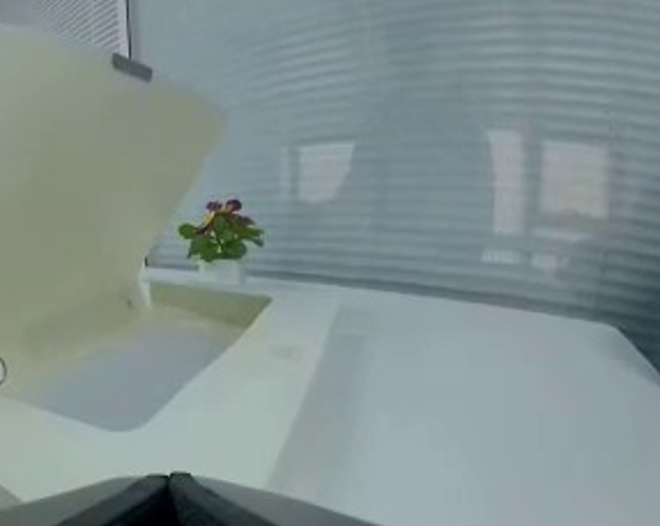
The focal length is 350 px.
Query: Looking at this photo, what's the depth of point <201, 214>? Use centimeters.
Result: Around 72.2 cm.
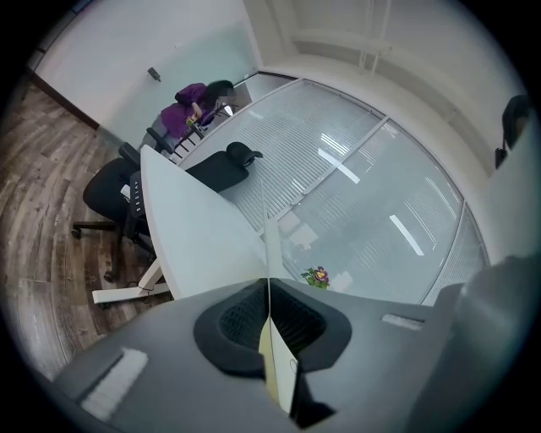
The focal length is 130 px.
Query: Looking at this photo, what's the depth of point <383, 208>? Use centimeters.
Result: Around 62.4 cm.
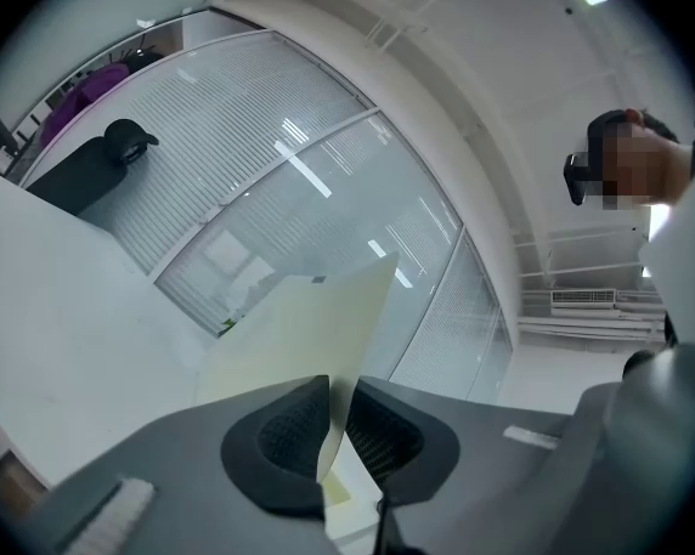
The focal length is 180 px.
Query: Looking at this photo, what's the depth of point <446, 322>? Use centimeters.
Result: Around 114.2 cm.
